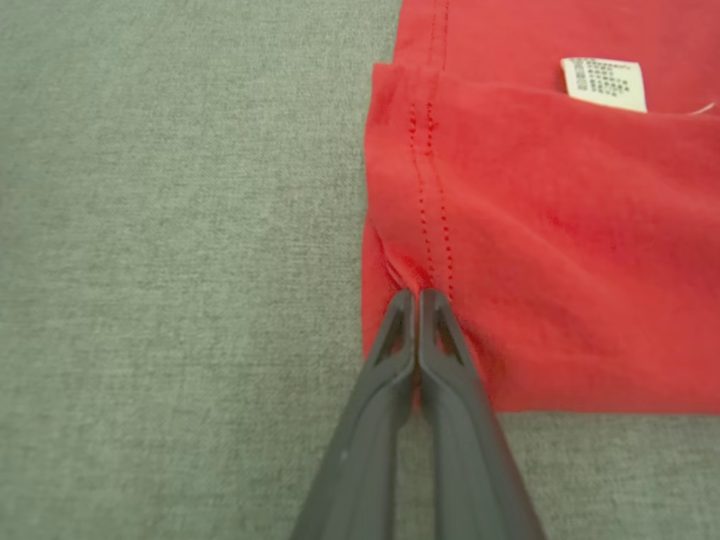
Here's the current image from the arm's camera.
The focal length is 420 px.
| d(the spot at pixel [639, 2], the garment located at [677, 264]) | 11.4 centimeters |
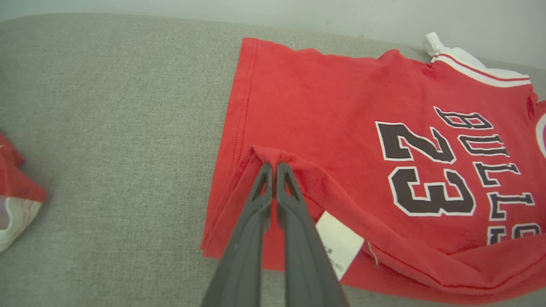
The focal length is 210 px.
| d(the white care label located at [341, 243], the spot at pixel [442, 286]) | 7.3 centimeters |
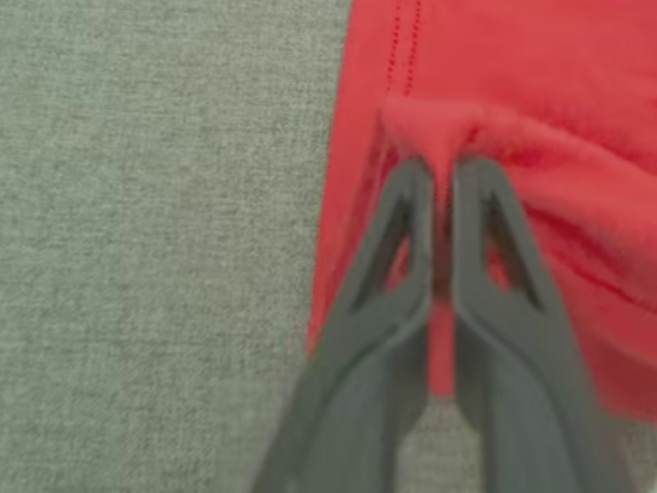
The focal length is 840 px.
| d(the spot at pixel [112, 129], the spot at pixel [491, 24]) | 9.4 centimeters |
